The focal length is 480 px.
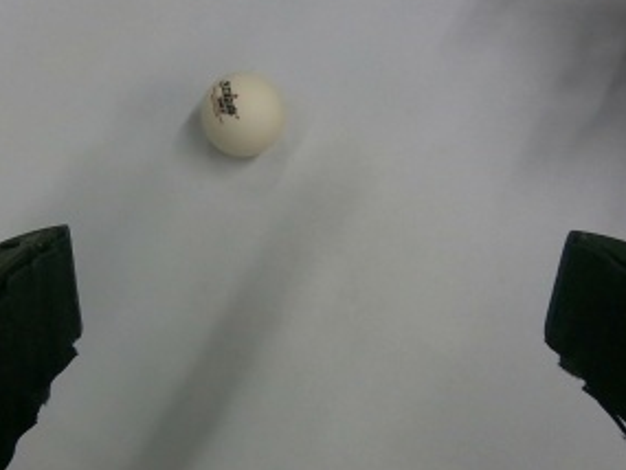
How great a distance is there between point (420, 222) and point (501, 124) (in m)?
0.08

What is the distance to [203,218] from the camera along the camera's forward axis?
23.5 centimetres

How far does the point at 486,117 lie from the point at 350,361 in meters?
0.15

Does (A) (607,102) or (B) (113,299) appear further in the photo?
(A) (607,102)

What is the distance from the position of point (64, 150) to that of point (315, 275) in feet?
0.47

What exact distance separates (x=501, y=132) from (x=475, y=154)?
0.069 ft

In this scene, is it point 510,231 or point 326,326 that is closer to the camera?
point 326,326

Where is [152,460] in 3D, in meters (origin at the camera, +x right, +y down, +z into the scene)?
(-0.071, 0.100, 0.207)

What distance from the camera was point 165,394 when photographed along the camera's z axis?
0.701 feet

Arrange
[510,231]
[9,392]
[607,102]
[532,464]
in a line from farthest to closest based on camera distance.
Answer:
1. [607,102]
2. [510,231]
3. [532,464]
4. [9,392]

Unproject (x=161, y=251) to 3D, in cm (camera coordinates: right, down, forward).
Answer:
(-7.4, 0.8, 22.8)

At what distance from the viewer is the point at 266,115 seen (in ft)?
0.71

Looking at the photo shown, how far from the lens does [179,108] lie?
24.6 centimetres

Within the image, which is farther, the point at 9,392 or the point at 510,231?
the point at 510,231

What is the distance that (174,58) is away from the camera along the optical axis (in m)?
0.25

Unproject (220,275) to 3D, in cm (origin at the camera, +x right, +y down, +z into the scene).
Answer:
(-4.5, 2.0, 23.0)

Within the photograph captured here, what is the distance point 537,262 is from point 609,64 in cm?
13.0

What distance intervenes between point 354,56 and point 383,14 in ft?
0.11

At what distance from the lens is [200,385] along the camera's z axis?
217mm

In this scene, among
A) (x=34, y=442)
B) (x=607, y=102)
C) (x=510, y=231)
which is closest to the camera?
(x=34, y=442)

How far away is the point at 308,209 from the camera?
0.800 feet

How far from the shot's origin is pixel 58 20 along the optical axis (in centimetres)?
24.7

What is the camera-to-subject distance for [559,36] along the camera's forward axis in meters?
0.29
